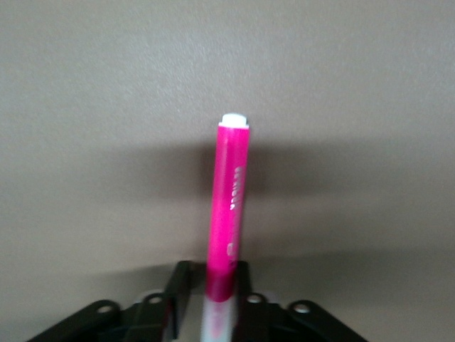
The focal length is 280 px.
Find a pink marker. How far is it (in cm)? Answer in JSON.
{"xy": [232, 137], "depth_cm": 11.8}
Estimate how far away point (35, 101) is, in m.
0.129
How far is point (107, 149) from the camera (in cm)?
13.3
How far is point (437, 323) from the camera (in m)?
0.149
